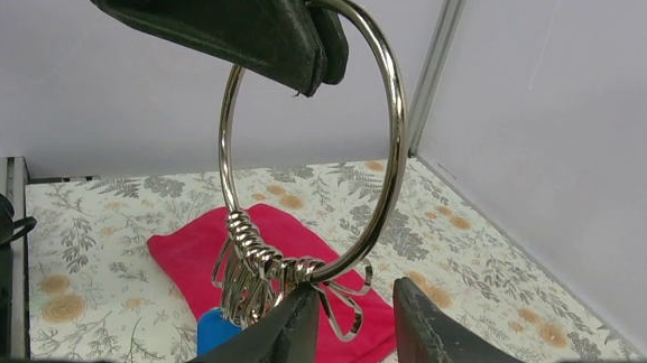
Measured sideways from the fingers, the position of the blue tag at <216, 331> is six centimetres left.
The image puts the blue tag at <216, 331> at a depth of nineteen centimetres.
